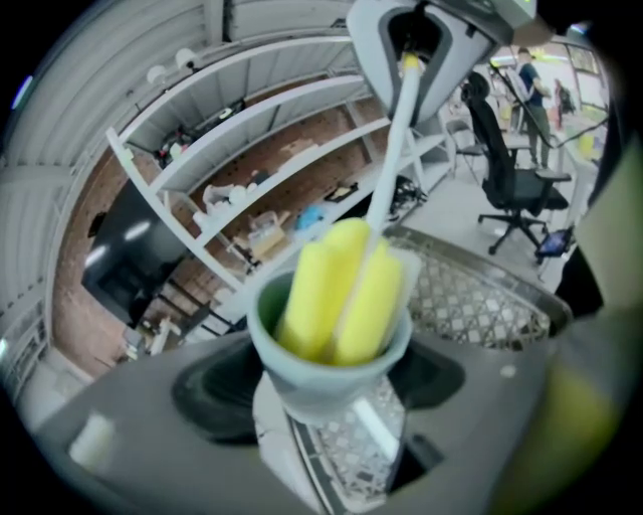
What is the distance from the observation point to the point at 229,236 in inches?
52.33

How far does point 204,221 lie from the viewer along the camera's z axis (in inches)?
27.82

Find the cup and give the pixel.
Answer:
[327, 367]

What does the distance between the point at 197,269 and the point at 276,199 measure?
1.088 meters

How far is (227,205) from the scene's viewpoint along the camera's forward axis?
78.0 centimetres

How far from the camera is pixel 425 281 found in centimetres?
35.6

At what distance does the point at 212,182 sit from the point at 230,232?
1.630ft

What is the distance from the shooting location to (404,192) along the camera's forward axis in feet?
4.553

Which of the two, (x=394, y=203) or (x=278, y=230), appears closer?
(x=278, y=230)

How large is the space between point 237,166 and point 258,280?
105.9 cm

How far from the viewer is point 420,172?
1299 millimetres

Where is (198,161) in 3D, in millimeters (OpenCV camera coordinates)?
(-770, -595, 687)

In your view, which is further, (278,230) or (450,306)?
(278,230)

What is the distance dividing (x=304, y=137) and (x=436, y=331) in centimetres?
179.3

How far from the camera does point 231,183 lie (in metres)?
1.180

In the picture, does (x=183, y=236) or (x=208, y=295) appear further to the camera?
(x=208, y=295)

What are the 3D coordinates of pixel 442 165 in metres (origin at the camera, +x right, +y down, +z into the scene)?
(1.712, -1.316, 1.632)

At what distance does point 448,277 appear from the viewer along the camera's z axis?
1.060 ft
